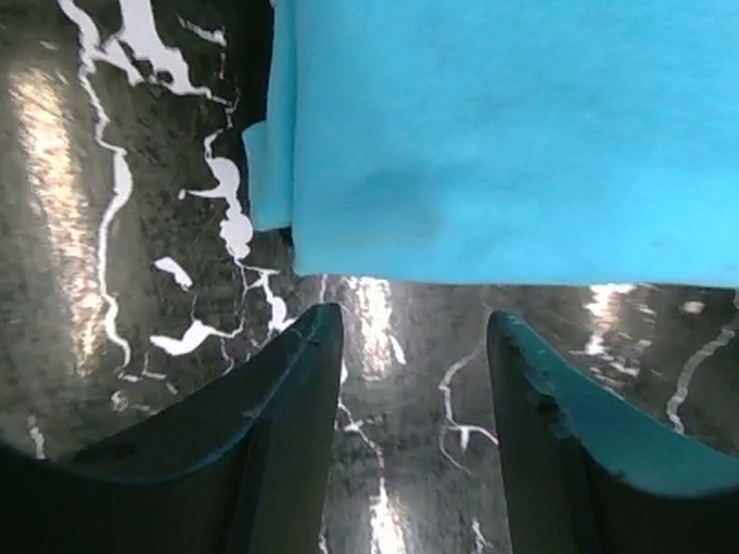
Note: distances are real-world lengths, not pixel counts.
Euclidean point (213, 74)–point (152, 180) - 31 mm
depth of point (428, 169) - 164 mm
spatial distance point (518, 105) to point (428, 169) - 25 mm
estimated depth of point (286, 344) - 120 mm
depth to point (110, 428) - 212 mm
